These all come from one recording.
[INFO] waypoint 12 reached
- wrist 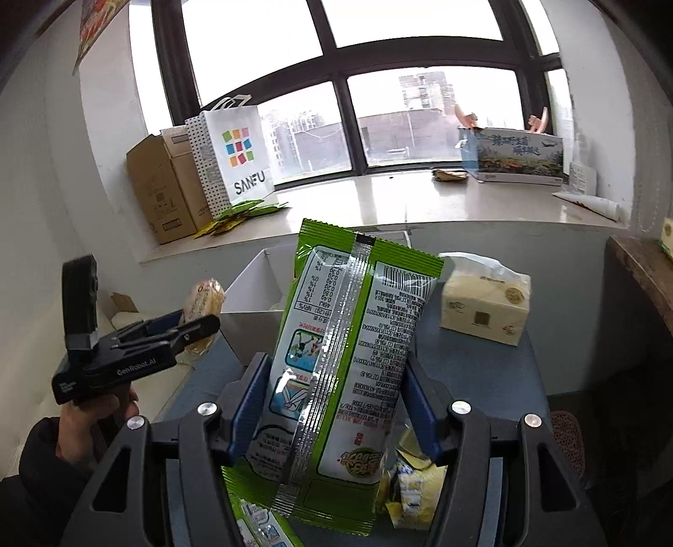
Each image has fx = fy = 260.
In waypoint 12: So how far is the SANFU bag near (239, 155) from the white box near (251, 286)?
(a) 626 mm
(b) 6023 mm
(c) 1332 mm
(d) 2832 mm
a
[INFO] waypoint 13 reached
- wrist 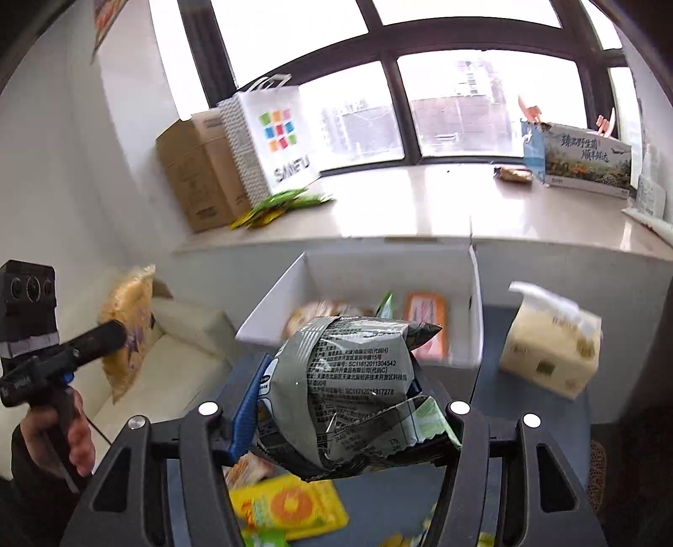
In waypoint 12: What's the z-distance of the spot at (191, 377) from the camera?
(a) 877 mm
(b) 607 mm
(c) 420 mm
c
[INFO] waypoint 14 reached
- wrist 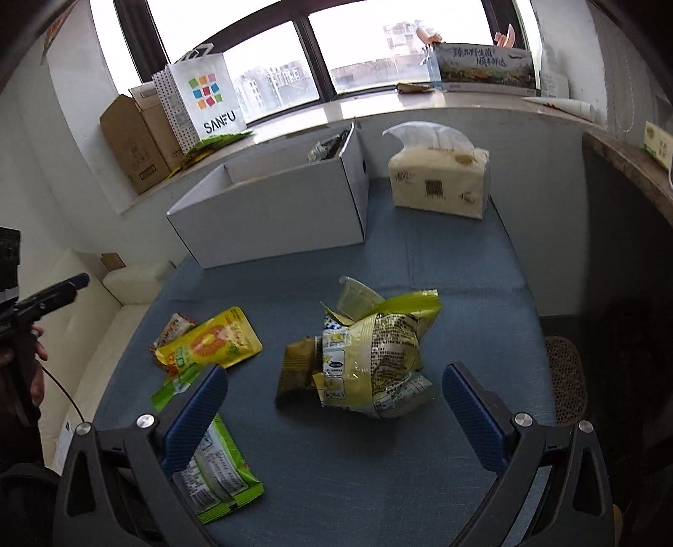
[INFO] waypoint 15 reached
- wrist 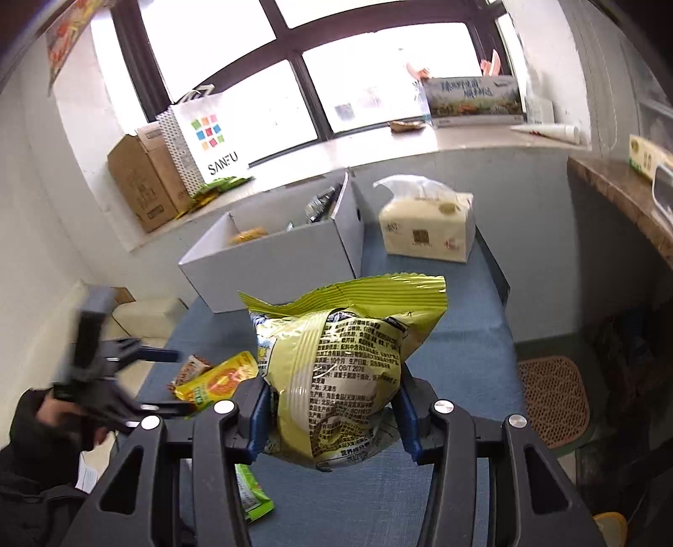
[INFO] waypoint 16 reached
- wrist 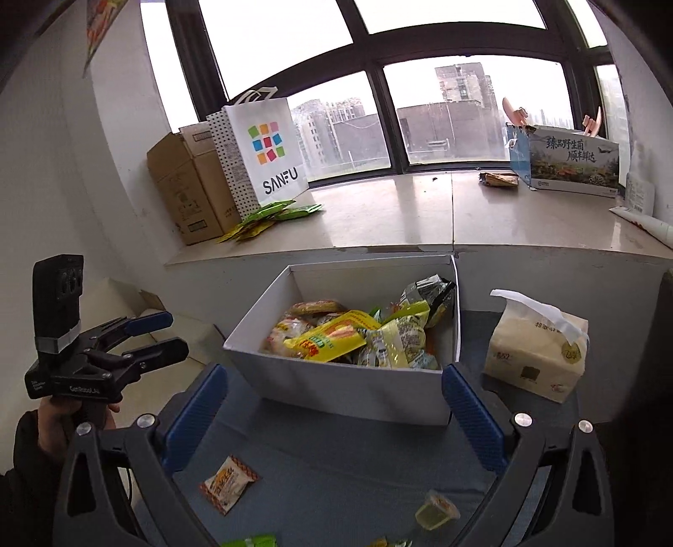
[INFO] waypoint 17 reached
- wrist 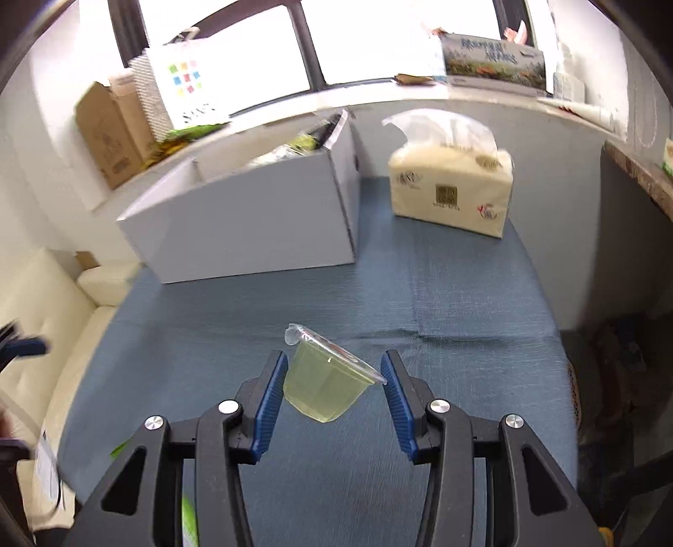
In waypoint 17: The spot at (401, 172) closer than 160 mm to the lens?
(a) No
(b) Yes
a
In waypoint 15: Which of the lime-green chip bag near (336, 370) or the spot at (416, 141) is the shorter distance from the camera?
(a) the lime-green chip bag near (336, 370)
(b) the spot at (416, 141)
a
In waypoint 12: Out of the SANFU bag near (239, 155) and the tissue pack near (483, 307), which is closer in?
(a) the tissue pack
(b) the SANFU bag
a
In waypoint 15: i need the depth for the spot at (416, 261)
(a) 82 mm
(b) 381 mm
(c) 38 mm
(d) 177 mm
b
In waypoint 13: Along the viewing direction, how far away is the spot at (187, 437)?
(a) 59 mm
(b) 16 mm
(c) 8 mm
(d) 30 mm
a
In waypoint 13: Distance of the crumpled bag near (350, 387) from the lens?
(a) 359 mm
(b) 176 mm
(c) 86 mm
c
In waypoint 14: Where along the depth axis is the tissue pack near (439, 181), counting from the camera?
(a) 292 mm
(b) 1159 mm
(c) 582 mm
a
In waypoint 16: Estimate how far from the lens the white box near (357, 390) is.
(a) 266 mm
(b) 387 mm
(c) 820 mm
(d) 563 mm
a
